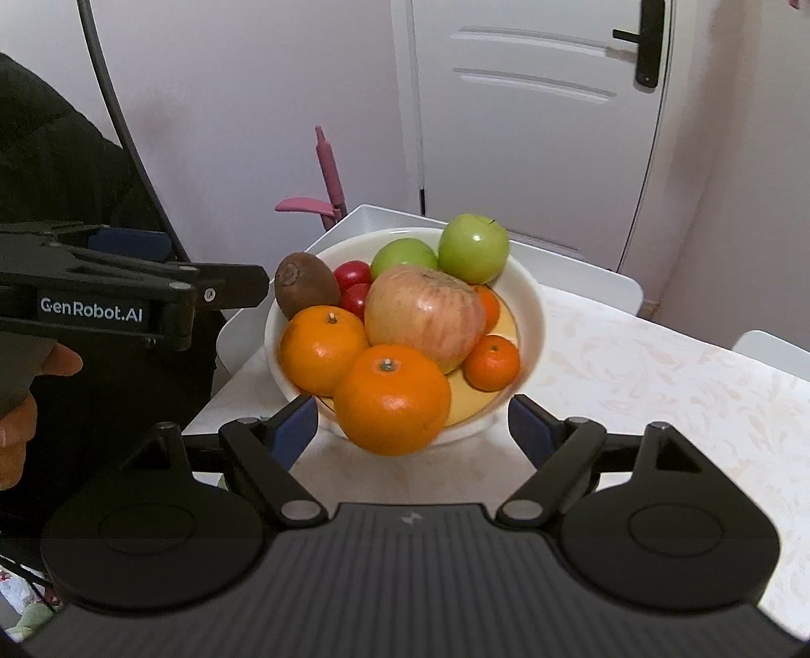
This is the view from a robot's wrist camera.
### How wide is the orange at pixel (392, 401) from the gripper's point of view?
0.053 meters.

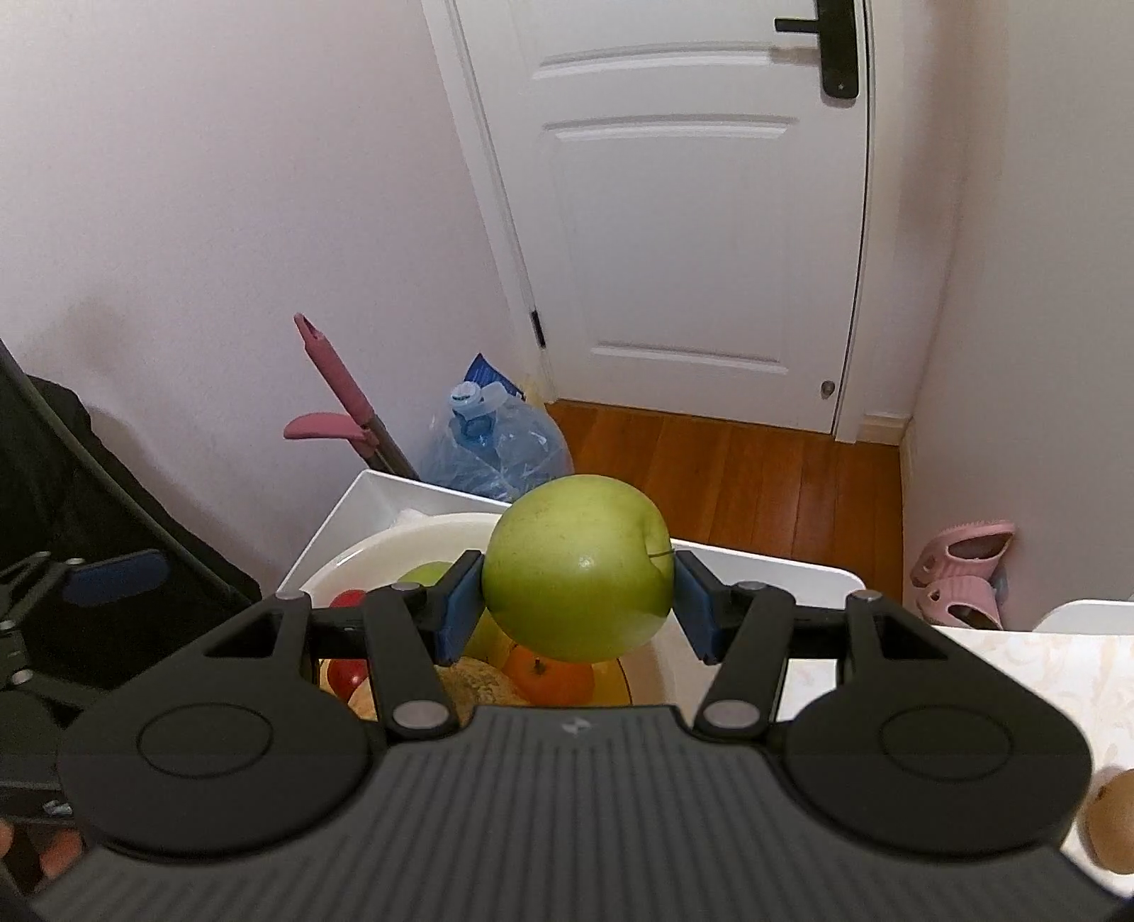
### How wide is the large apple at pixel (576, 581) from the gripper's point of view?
0.045 meters.

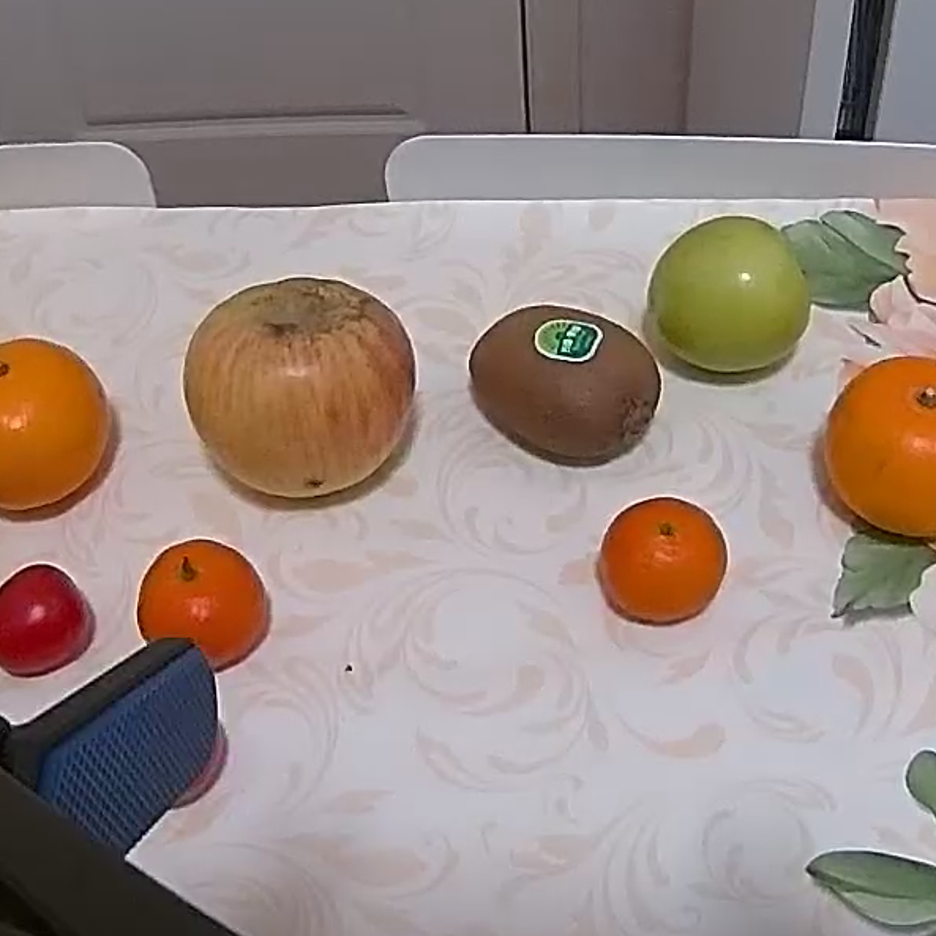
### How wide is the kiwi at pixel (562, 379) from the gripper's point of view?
0.064 meters.

